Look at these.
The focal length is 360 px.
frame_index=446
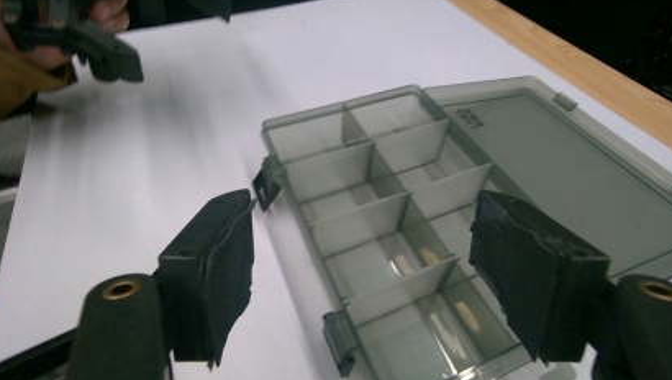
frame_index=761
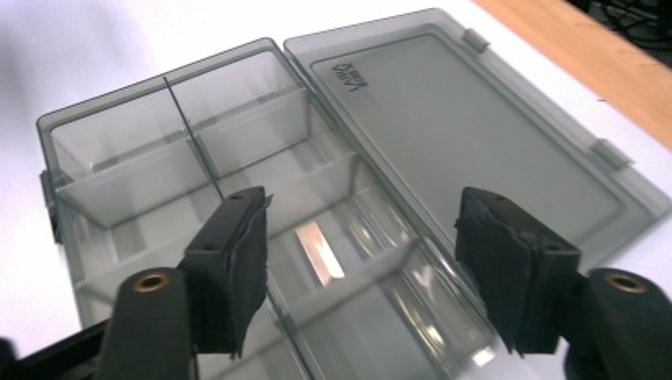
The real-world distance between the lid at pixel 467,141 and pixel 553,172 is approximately 5.2 centimetres.
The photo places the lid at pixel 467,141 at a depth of 22.3 centimetres.
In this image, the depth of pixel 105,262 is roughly 18.1 centimetres.
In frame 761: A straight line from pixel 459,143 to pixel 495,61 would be 8.4 centimetres long.
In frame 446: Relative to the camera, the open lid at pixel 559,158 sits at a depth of 29.1 centimetres.
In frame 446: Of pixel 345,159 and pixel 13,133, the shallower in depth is pixel 345,159.
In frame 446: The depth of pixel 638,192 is 26.7 centimetres.
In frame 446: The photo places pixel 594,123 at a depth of 31.8 centimetres.
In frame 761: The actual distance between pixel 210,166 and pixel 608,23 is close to 165.3 centimetres.
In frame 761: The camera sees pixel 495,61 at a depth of 25.9 centimetres.
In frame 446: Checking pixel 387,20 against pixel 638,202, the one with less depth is pixel 638,202.
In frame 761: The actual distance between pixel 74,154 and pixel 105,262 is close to 6.4 centimetres.
